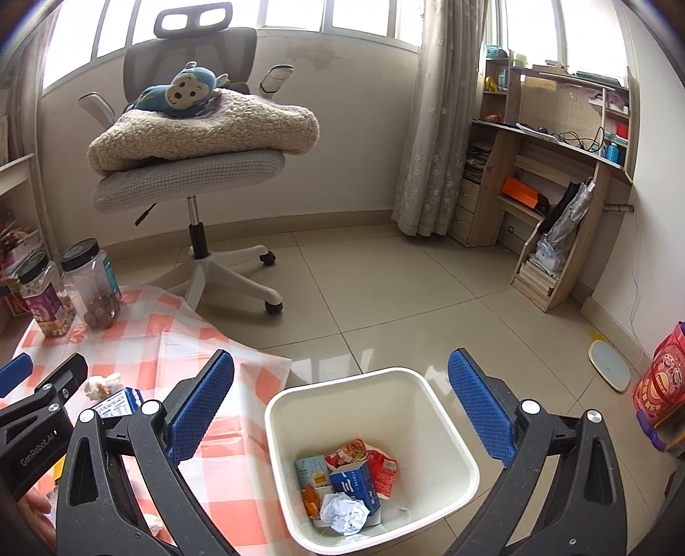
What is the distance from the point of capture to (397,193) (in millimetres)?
1342

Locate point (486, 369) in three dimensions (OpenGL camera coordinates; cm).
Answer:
(43.9, -27.3, -68.5)

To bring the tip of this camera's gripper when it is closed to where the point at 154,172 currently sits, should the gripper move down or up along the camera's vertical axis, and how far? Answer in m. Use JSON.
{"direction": "up", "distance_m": 0.249}

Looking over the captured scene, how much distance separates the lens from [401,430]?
1.279ft

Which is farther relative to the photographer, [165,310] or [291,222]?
[291,222]

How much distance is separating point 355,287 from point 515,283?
30.63 inches

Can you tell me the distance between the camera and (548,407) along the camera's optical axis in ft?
1.75

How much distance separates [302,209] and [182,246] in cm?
67.0

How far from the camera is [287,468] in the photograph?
30.3cm

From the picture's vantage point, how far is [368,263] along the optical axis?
114.9 centimetres

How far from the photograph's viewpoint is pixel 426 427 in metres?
0.33

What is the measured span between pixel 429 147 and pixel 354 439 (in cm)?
118.0

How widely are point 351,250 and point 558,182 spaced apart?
114.7 centimetres

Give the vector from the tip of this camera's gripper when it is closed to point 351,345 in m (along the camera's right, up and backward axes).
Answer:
(0.026, -0.155, -0.624)

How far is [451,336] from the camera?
0.80m

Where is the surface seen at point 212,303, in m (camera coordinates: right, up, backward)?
(-0.457, -0.082, -0.845)

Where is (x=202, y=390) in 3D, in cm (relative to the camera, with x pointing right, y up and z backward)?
(-5.1, -4.0, -8.1)

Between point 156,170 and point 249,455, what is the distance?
20.52 inches

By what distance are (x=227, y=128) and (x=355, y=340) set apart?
650mm

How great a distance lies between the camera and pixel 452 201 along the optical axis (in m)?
1.28

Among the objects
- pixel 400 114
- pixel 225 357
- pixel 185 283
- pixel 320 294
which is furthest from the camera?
pixel 400 114

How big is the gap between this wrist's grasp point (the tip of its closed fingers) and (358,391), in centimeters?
25.7

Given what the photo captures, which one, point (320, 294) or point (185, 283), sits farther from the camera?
point (320, 294)

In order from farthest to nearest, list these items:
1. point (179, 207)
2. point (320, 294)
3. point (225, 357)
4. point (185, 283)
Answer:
point (179, 207) > point (320, 294) > point (185, 283) > point (225, 357)

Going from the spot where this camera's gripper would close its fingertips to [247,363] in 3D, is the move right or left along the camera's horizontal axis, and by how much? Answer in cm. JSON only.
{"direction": "left", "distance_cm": 14.8}

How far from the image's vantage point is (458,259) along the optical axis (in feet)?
4.09

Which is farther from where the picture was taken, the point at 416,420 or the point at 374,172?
the point at 374,172
